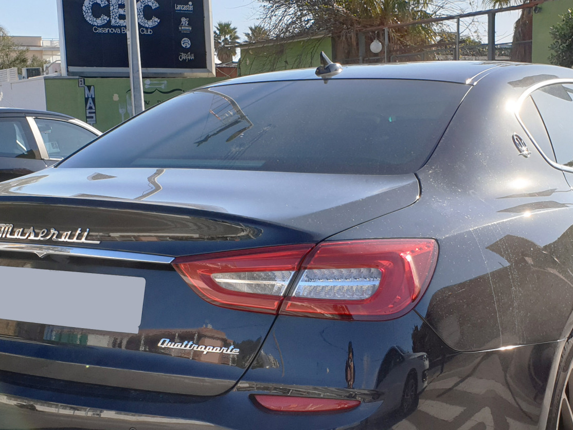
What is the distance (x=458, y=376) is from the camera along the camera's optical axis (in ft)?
7.39

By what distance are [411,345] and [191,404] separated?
20.6 inches

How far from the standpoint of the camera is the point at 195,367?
2.21 metres

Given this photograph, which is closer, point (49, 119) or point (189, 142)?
point (189, 142)

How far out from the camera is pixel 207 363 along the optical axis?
2199 millimetres

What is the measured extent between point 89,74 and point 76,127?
1282 centimetres

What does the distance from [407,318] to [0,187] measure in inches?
52.6

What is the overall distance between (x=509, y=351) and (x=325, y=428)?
22.6 inches

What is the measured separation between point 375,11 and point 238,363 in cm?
2270

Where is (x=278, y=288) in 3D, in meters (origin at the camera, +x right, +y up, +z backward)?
(-0.02, -0.17, -2.16)

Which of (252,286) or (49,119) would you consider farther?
(49,119)

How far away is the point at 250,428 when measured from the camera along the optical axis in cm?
214

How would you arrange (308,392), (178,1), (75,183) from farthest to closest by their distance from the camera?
(178,1)
(75,183)
(308,392)

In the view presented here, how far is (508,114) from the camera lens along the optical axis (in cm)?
304

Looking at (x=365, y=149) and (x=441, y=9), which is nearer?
(x=365, y=149)

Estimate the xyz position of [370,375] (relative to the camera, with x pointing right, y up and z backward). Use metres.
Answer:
(0.18, -0.35, -2.10)

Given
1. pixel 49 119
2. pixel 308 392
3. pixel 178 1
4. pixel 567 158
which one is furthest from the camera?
pixel 178 1

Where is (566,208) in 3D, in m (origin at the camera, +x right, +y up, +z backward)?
(0.84, 0.02, -2.88)

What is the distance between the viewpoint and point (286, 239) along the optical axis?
2.19 metres

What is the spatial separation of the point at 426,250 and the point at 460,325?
0.20 meters

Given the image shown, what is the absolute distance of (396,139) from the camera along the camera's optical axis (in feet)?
9.29

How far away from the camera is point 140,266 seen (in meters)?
2.29

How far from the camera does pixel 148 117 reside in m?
3.61
